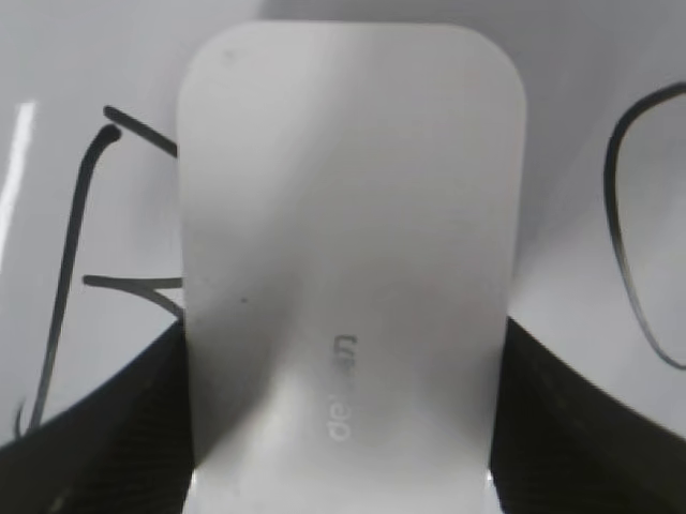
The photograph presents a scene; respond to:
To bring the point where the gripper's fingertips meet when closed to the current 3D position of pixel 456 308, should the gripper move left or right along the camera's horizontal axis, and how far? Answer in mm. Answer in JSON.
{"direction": "right", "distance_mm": 22}

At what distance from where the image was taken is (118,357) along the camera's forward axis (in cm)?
17.1

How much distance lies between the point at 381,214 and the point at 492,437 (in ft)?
0.168

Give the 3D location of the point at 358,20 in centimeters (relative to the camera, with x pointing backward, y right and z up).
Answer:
(-13.3, 0.3, 5.5)

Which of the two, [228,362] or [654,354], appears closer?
[228,362]

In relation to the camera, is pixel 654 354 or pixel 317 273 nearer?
pixel 317 273

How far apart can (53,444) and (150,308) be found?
0.318 ft

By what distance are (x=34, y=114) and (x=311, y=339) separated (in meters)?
0.106

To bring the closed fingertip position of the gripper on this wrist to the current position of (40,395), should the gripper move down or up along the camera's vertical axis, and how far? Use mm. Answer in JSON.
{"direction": "down", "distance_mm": 28}

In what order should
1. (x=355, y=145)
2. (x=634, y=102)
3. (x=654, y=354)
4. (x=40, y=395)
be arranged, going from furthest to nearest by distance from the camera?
(x=40, y=395) > (x=654, y=354) > (x=634, y=102) > (x=355, y=145)

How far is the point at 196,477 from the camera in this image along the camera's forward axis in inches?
4.16

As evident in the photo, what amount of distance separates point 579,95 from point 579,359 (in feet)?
0.252

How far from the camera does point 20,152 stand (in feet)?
0.493

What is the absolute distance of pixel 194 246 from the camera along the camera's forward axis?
3.79 inches

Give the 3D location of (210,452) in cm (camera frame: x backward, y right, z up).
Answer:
(-10.4, -2.7, -4.2)

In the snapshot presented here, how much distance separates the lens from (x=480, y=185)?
0.093 m

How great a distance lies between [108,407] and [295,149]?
1.98 inches

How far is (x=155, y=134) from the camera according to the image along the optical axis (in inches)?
5.73

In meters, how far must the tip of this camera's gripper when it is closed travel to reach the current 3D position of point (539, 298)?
0.066

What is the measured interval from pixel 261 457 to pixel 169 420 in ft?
0.073

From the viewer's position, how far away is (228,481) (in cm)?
10.5

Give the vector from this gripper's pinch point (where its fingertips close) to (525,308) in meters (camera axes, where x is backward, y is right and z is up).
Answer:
(-0.033, 0.054, 0.005)

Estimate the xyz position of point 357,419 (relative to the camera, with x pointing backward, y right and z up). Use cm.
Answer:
(-10.1, 0.2, -3.5)

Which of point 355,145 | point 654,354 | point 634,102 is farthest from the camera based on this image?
point 654,354

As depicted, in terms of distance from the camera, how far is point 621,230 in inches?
5.67

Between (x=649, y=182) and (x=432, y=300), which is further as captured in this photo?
(x=649, y=182)

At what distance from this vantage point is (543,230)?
0.479ft
